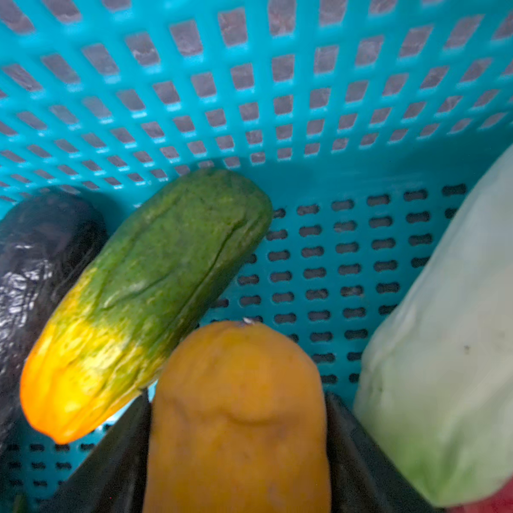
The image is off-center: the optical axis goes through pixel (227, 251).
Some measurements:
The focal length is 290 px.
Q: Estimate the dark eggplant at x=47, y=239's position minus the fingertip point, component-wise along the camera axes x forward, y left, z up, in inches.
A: (0.7, 2.8, 2.1)
